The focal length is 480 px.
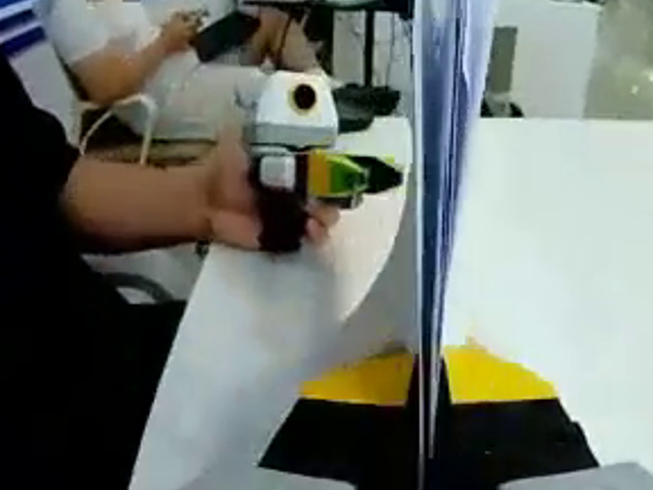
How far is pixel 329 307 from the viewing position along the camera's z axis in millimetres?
383

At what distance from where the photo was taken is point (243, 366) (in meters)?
0.337

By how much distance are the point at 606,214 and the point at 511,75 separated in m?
1.716

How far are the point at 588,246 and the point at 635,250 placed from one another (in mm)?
50

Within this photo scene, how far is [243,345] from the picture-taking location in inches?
13.91

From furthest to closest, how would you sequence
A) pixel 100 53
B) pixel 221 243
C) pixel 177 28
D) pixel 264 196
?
1. pixel 177 28
2. pixel 100 53
3. pixel 221 243
4. pixel 264 196

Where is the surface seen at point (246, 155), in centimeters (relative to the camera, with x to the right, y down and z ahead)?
(-7.0, -7.4, 40.3)

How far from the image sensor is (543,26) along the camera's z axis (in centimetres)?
174.2

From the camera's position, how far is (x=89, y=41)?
1169mm

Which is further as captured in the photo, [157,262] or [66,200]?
[157,262]

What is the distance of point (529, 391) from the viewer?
3.48 inches

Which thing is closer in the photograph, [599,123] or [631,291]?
[631,291]

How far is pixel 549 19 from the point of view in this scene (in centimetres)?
171.4

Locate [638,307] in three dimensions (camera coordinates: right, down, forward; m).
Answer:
(0.255, 0.066, 0.341)

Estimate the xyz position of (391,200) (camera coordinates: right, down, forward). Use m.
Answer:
(0.068, -0.046, 0.499)

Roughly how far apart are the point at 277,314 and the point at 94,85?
1.154 metres

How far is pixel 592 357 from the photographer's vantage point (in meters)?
0.311

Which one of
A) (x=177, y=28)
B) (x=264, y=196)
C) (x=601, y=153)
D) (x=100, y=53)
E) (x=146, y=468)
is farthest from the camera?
(x=177, y=28)

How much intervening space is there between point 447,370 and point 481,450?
27 mm

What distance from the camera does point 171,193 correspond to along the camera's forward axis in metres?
0.438

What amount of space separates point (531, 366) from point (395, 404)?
267 mm

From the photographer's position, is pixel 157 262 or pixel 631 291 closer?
pixel 631 291

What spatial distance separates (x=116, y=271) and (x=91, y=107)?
97.7 centimetres
